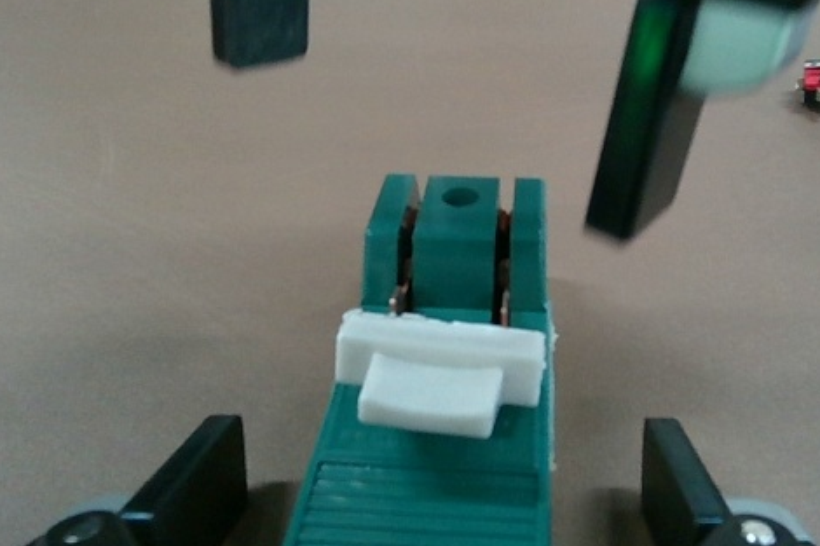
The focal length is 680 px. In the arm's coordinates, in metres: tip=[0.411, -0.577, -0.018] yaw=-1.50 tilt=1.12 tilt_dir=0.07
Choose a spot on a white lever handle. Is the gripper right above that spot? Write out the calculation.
White lever handle: at (440, 368)
Where the gripper would land: (444, 458)
Gap right in the image ≈ 0.002 m
Gap up in the image ≈ -0.020 m (as if seen from straight overhead; perspective puts the point's pixel above the landing spot)
Image right, in the arm's axes = (cos(yaw), sin(yaw)) = (cos(-1.50), sin(-1.50)) = (0.071, -0.997)
Image up, in the arm's axes = (-sin(yaw), cos(yaw)) = (0.997, 0.071)
Move = gap right × image right + gap up × image up = 0.002 × (0.071, -0.997) + (-0.020) × (0.997, 0.071) = (-0.020, -0.003) m
Goal = tip + move = (0.411, -0.577) + (-0.020, -0.003) = (0.391, -0.580) m
Distance to move = √((-0.020)² + (-0.003)²) = 0.02022 m
Lined up (within 0.02 m)? 0.02022 ≥ 0.02, so no
